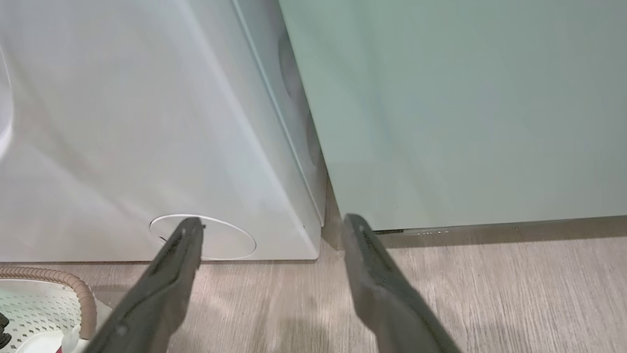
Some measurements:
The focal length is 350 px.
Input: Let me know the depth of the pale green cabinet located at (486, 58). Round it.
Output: roughly 17 cm
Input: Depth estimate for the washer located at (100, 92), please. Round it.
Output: roughly 18 cm
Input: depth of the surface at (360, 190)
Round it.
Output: roughly 27 cm
